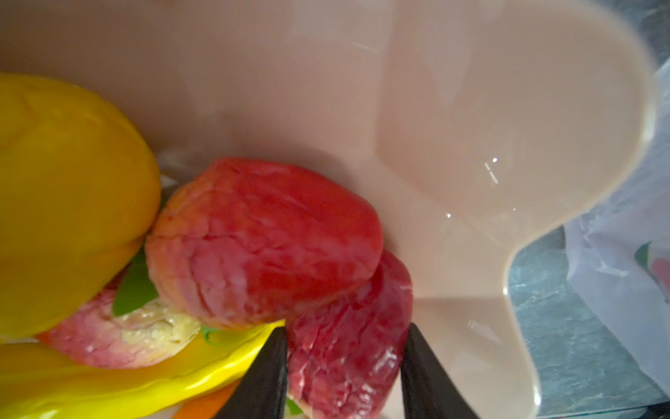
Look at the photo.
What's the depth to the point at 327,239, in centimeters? 6.7 cm.
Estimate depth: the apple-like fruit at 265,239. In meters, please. 0.063 m.
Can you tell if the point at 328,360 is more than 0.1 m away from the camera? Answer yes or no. No.
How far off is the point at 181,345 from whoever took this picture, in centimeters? 10.4 cm.
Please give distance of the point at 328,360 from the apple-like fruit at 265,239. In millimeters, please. 43 mm.
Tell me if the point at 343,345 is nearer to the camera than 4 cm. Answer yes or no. No.
